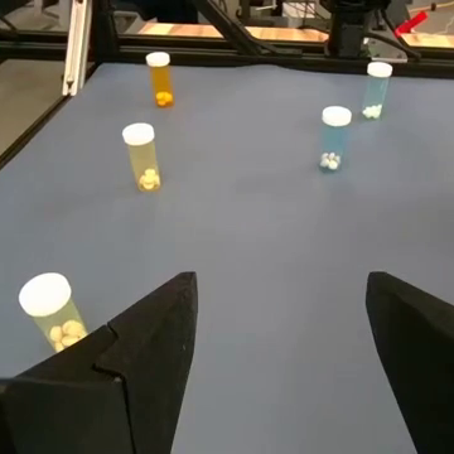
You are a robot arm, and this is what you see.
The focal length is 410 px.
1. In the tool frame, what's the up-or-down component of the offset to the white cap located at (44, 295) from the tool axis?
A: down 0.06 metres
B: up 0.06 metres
A: down 0.06 metres
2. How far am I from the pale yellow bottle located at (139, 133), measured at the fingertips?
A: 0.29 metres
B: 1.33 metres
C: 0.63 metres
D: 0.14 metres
A: 0.29 metres
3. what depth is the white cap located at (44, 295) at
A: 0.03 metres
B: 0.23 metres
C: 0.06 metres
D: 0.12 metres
B: 0.23 metres
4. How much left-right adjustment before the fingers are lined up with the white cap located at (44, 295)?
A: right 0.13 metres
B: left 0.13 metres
B: left 0.13 metres
